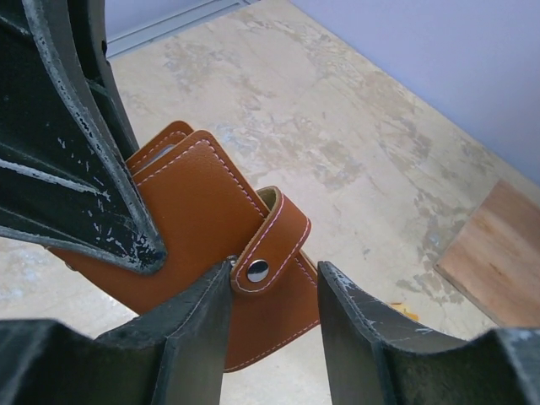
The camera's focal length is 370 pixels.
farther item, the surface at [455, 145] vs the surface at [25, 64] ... The surface at [455, 145].
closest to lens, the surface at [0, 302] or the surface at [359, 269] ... The surface at [0, 302].
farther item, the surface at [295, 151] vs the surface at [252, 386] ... The surface at [295, 151].
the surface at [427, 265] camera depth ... 479 millimeters.
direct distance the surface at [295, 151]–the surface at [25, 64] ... 449 millimeters.
